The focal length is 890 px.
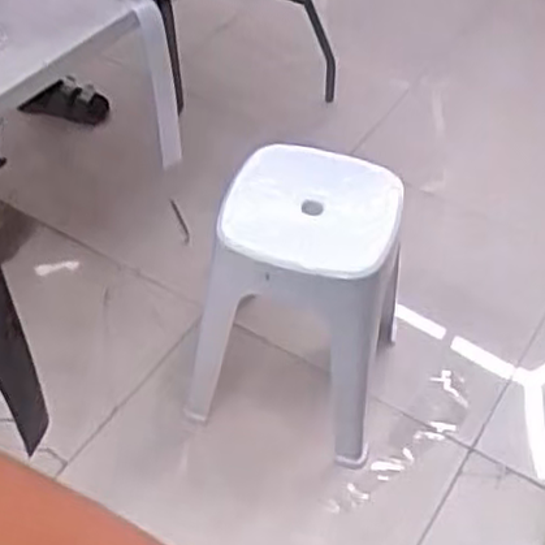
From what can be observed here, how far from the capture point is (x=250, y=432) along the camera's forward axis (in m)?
1.72

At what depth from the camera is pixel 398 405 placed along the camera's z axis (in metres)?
1.73

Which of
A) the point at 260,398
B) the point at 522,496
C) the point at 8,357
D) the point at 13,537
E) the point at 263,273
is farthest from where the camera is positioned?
the point at 260,398

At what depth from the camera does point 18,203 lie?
204.0 cm

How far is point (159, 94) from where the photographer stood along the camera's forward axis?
142.1 cm

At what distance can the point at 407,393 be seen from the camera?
68.85 inches

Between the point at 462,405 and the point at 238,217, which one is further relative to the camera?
the point at 462,405

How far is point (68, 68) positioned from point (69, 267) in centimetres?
56.0

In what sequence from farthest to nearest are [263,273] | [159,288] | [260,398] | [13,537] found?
[159,288] → [260,398] → [263,273] → [13,537]

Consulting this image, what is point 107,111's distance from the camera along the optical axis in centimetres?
236.8

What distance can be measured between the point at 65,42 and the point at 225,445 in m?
0.82

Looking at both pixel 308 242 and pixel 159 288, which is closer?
pixel 308 242

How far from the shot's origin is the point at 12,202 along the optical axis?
2.03 m

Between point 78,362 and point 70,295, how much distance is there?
0.15 m

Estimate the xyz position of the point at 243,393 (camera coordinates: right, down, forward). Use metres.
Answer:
(-0.056, 0.236, 1.749)

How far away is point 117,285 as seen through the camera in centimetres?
192.0

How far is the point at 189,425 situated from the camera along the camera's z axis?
1728mm

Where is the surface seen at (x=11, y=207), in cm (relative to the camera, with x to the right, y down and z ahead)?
(-60.1, -14.9, 203.2)

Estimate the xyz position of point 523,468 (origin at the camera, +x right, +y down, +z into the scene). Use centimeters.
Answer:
(45.2, 35.3, 163.1)

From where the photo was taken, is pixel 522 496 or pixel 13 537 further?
pixel 522 496

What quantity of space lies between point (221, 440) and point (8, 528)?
55.63 inches

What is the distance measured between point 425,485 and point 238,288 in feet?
1.75

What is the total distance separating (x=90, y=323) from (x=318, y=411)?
55.7cm
